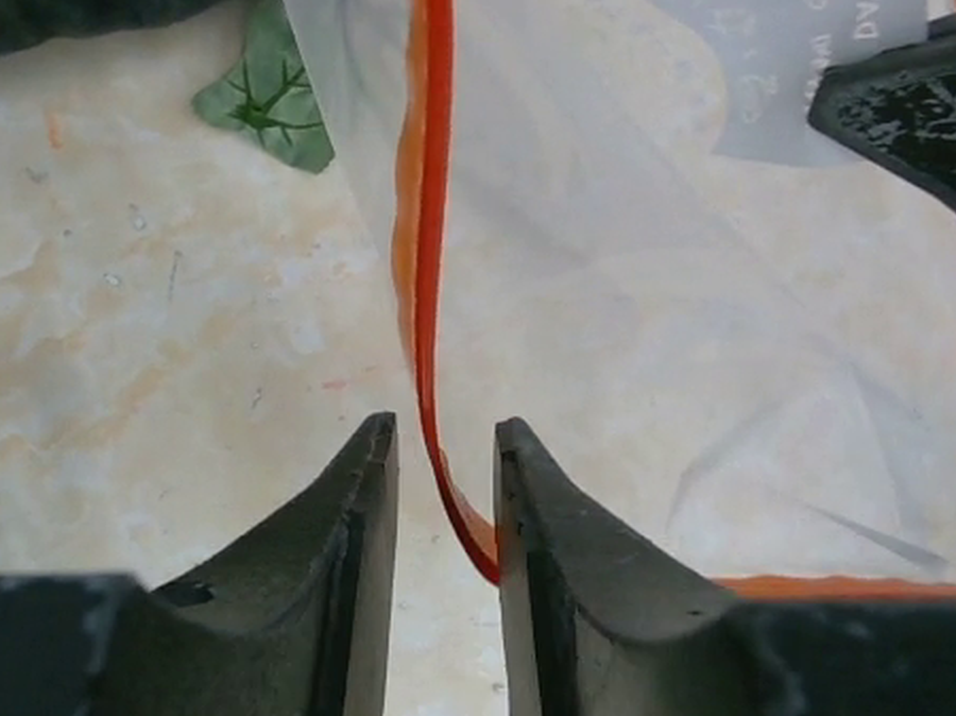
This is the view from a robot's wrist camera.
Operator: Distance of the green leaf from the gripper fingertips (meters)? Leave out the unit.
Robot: 0.225
